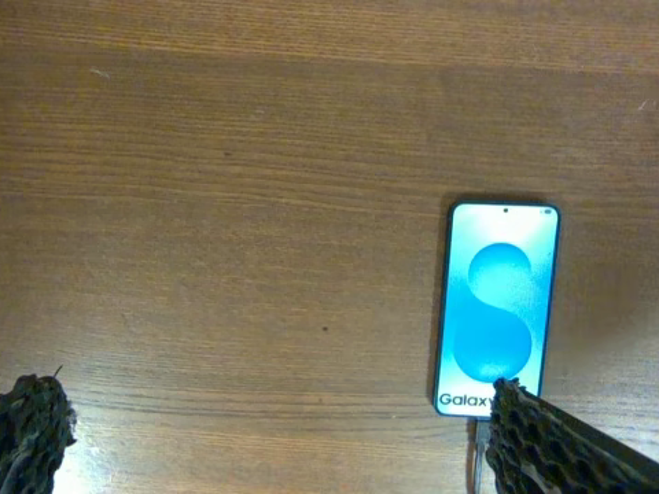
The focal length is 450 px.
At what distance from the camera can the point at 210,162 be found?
1.034 ft

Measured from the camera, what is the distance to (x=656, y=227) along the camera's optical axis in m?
0.34

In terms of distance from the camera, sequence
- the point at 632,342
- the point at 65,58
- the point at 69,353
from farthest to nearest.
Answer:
the point at 632,342, the point at 69,353, the point at 65,58

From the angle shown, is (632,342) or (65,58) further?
(632,342)

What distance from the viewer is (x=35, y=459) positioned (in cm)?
7.8

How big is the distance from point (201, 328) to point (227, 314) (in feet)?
0.07

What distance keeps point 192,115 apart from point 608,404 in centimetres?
37.6

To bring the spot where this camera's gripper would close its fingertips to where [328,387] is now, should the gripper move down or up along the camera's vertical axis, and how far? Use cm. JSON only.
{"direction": "down", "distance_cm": 7.3}

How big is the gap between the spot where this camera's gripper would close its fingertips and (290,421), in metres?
0.27

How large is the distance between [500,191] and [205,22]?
24.0 cm

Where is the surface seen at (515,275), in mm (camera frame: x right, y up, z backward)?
(131, -20, -329)

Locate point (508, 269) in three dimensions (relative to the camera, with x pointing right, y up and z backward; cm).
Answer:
(12.6, -1.6, -32.8)

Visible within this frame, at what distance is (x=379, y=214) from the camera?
32.7 centimetres

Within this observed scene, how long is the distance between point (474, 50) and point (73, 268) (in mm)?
329

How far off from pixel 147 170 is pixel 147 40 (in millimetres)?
91

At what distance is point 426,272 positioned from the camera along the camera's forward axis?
1.095ft

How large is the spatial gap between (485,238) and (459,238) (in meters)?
0.02

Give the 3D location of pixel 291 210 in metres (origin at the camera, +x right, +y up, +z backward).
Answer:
(-0.028, 0.026, -0.323)

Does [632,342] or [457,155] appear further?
[632,342]

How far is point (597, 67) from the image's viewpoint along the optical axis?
325 mm

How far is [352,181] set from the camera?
32.3cm

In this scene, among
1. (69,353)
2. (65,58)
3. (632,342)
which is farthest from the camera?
(632,342)

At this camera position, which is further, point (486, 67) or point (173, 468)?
point (173, 468)

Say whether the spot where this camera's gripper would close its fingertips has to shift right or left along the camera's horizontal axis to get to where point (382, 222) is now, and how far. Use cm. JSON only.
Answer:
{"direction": "right", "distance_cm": 4.7}

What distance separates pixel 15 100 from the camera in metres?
0.30

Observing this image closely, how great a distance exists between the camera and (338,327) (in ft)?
1.10

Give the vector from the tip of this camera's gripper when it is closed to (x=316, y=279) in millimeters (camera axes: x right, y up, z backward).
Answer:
(0, 10, -235)
